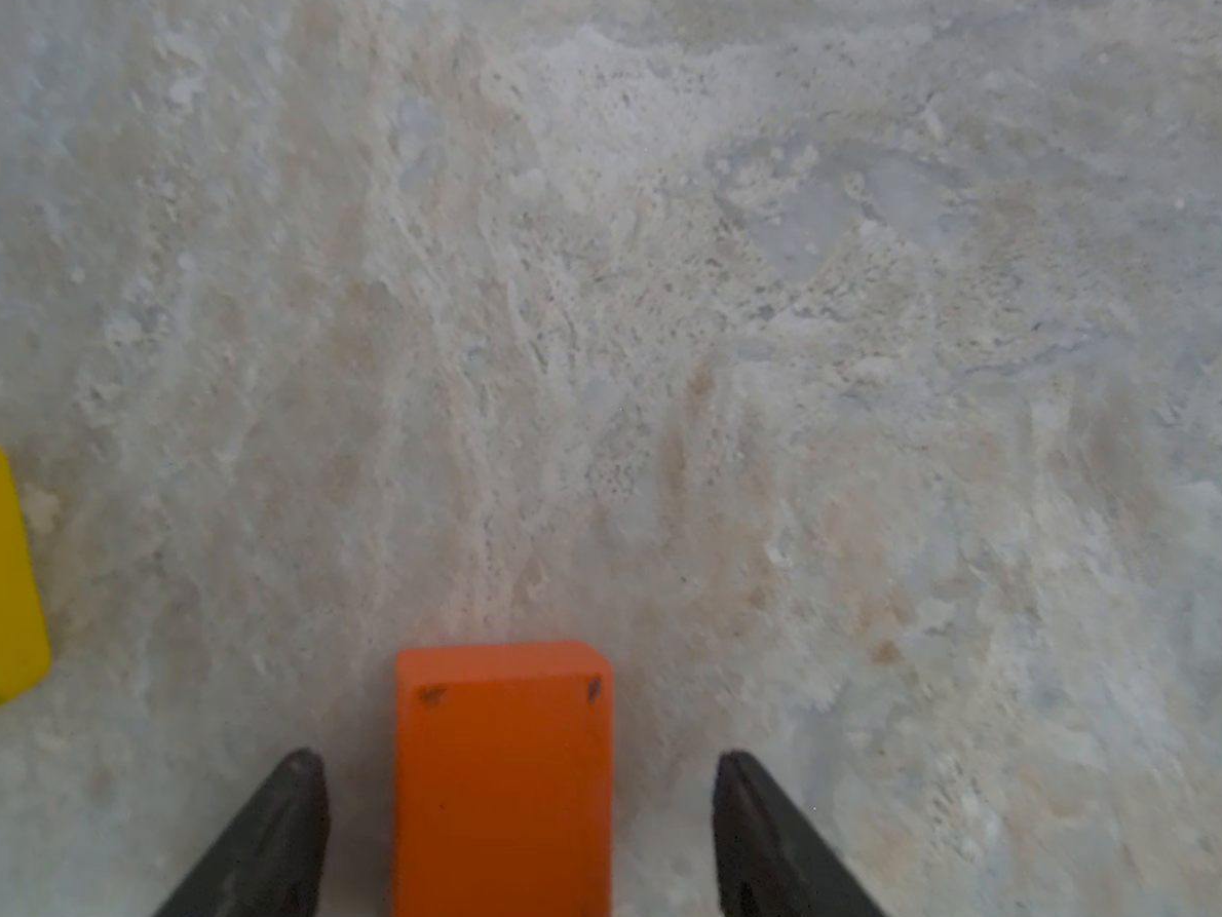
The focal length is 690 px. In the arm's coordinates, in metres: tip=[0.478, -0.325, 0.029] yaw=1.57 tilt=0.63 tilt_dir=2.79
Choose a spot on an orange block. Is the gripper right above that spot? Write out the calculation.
Orange block: pixel (502, 829)
Where the gripper would land: (524, 778)
Gap right in the picture ≈ -0.004 m
Gap up in the picture ≈ -0.003 m
Picture right, in the arm's axes = (cos(yaw), sin(yaw)) = (cos(1.57), sin(1.57)) = (0.001, 1.000)
Picture up, in the arm's axes = (-sin(yaw), cos(yaw)) = (-1.000, 0.001)
Move = gap right × picture right + gap up × picture up = -0.004 × (0.001, 1.000) + (-0.003) × (-1.000, 0.001) = (0.003, -0.004) m
Goal = tip + move = (0.478, -0.325) + (0.003, -0.004) = (0.481, -0.329) m
Distance to move = √(0.003² + (-0.004)²) = 0.005 m
Lined up (within 0.02 m)? 0.005 < 0.02, so yes
